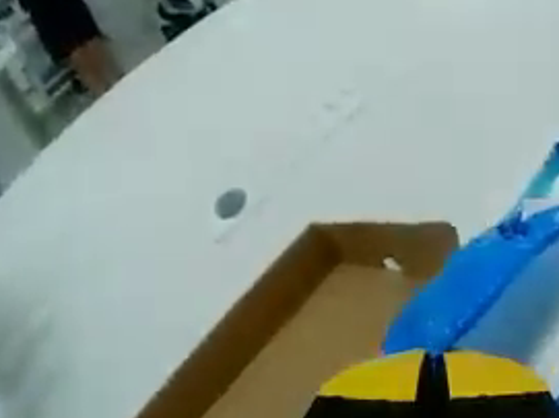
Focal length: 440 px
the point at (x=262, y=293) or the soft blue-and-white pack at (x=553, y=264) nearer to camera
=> soft blue-and-white pack at (x=553, y=264)
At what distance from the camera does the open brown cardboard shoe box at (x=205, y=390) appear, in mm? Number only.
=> 323
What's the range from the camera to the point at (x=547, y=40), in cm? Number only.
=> 44.7
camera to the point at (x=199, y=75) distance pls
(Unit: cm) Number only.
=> 74.2
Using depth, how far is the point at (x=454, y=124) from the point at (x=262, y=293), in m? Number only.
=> 0.261
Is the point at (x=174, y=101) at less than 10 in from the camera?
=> No.
